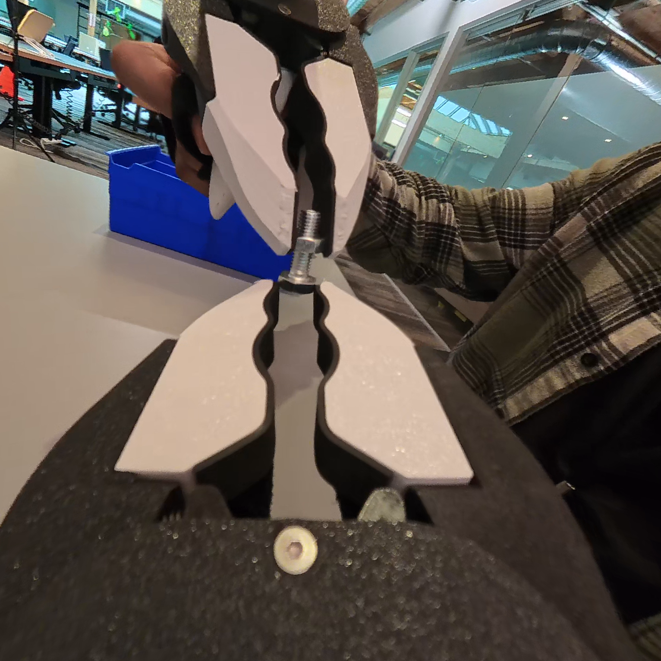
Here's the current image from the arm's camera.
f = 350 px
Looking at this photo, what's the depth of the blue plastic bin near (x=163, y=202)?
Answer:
The depth is 438 mm.
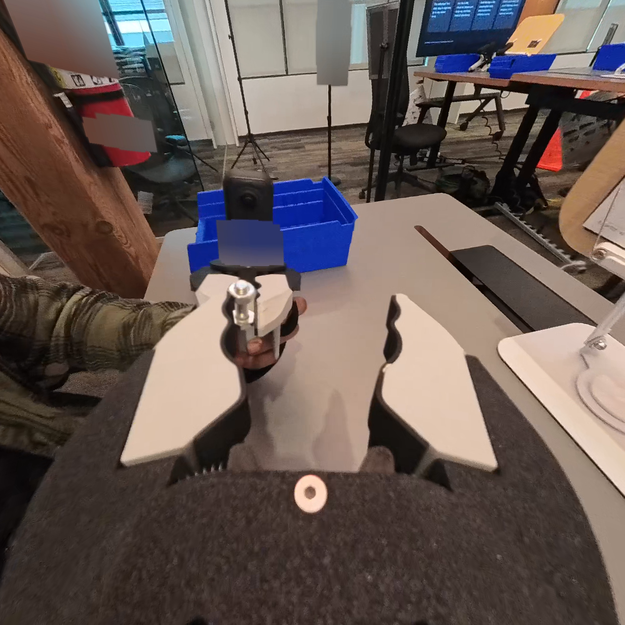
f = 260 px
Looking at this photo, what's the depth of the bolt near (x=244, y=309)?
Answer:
The depth is 152 mm.
